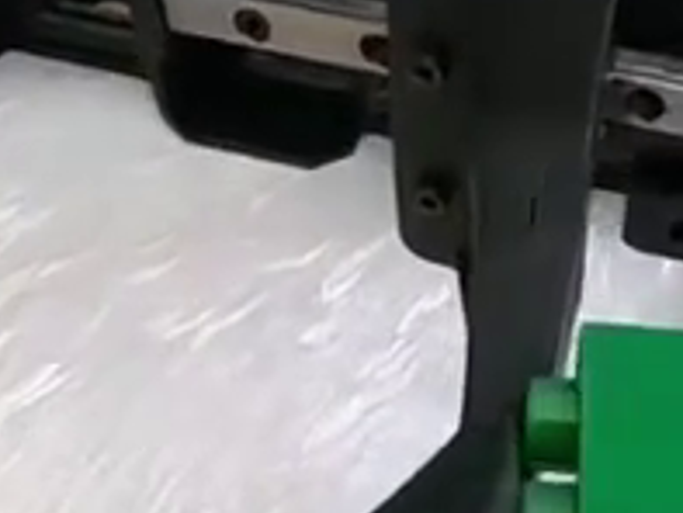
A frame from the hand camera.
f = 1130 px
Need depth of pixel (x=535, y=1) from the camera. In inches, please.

5.5 inches

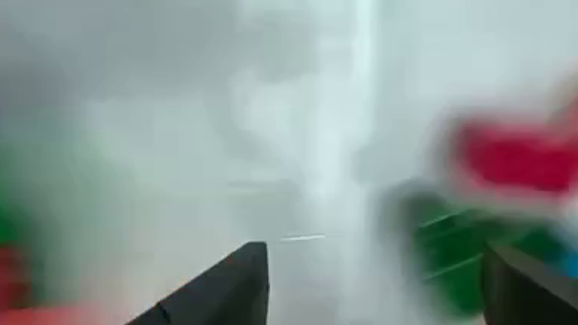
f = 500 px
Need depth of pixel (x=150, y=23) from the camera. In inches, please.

8.1 inches

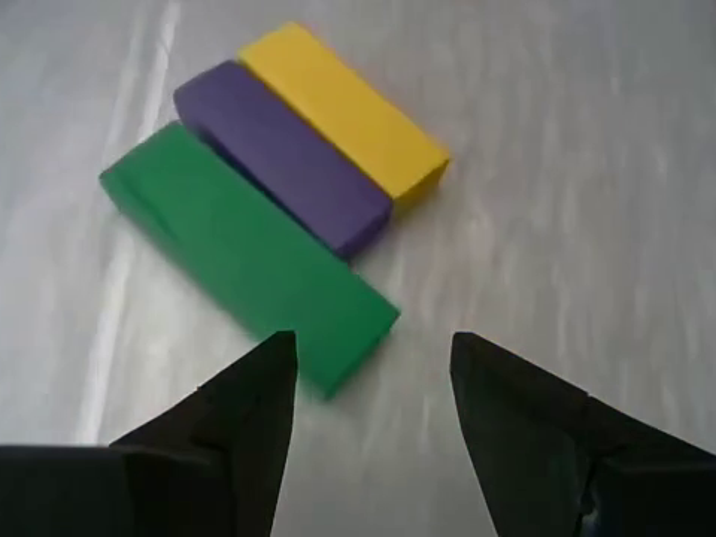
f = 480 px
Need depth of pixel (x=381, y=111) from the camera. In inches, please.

6.3 inches

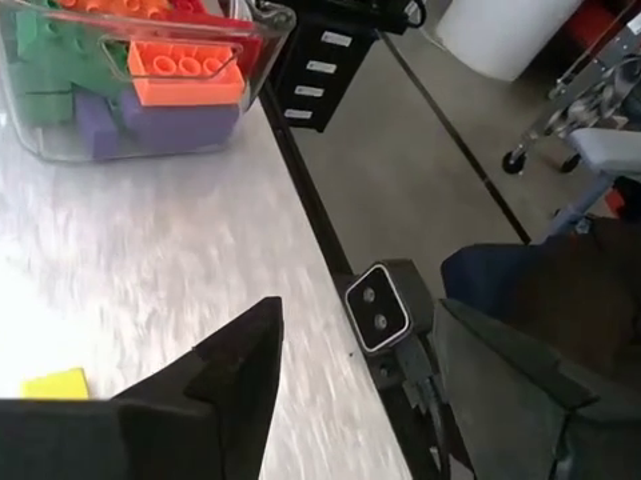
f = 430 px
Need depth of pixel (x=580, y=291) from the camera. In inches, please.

30.1 inches

